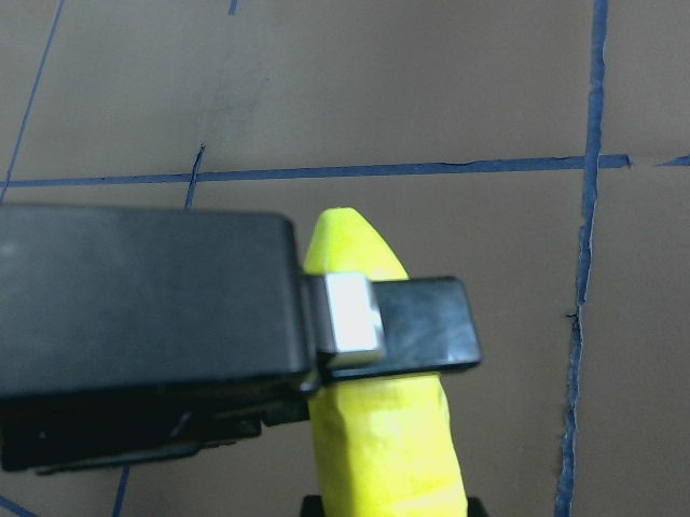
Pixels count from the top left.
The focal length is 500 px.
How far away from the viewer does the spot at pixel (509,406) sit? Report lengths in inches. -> ~13.5 inches
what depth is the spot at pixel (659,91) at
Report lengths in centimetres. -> ~34.6 centimetres
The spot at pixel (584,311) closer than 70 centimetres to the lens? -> yes
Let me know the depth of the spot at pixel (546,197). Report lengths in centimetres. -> ~36.6 centimetres
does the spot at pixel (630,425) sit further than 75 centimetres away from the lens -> no
